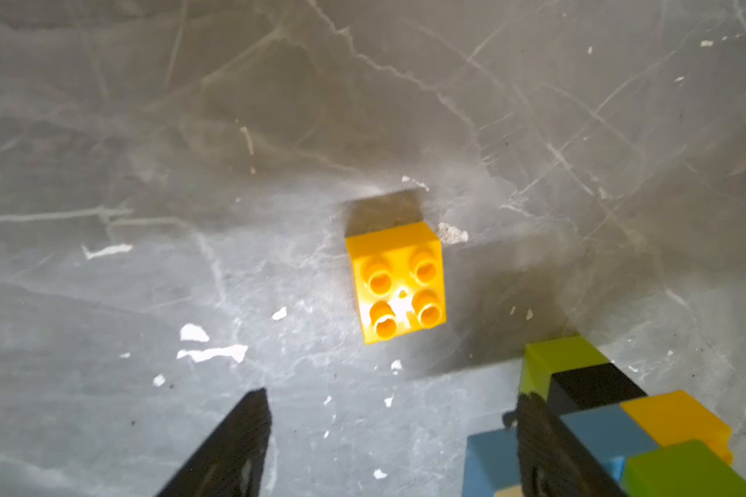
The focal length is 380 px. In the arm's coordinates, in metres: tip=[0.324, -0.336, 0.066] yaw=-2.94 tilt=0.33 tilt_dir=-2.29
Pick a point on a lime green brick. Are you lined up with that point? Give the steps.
Lime green brick: pixel (562, 354)
Where the gripper would land: (346, 299)
Offset right in the image ~ 0.096 m
Offset up in the image ~ -0.036 m
Image right, in the arm's axes = (cos(yaw), sin(yaw)) = (cos(-2.94), sin(-2.94)) = (-0.980, -0.200)
Image up, in the arm's axes = (-sin(yaw), cos(yaw)) = (0.200, -0.980)
Move = offset right * image right + offset up * image up = 0.096 * (-0.980, -0.200) + (-0.036) * (0.200, -0.980) = (-0.101, 0.016) m
Goal = tip + move = (0.324, -0.336) + (-0.101, 0.016) = (0.223, -0.320) m
Length of the move = sqrt((-0.101)**2 + 0.016**2) = 0.102 m
Lined up (within 0.02 m)? 0.102 >= 0.02, so no
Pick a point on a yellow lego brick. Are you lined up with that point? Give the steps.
Yellow lego brick: pixel (395, 257)
Where the gripper would land: (346, 299)
Offset right in the image ~ 0.015 m
Offset up in the image ~ 0.022 m
Image right, in the arm's axes = (cos(yaw), sin(yaw)) = (cos(-2.94), sin(-2.94)) = (-0.980, -0.200)
Image up, in the arm's axes = (-sin(yaw), cos(yaw)) = (0.200, -0.980)
Move = offset right * image right + offset up * image up = 0.015 * (-0.980, -0.200) + 0.022 * (0.200, -0.980) = (-0.010, -0.025) m
Goal = tip + move = (0.324, -0.336) + (-0.010, -0.025) = (0.314, -0.361) m
Length of the move = sqrt((-0.010)**2 + (-0.025)**2) = 0.027 m
Lined up (within 0.02 m)? 0.027 >= 0.02, so no
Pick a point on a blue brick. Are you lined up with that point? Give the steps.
Blue brick: pixel (604, 428)
Where the gripper would land: (346, 299)
Offset right in the image ~ 0.083 m
Offset up in the image ~ -0.036 m
Image right, in the arm's axes = (cos(yaw), sin(yaw)) = (cos(-2.94), sin(-2.94)) = (-0.980, -0.200)
Image up, in the arm's axes = (-sin(yaw), cos(yaw)) = (0.200, -0.980)
Move = offset right * image right + offset up * image up = 0.083 * (-0.980, -0.200) + (-0.036) * (0.200, -0.980) = (-0.089, 0.019) m
Goal = tip + move = (0.324, -0.336) + (-0.089, 0.019) = (0.235, -0.317) m
Length of the move = sqrt((-0.089)**2 + 0.019**2) = 0.091 m
Lined up (within 0.02 m)? 0.091 >= 0.02, so no
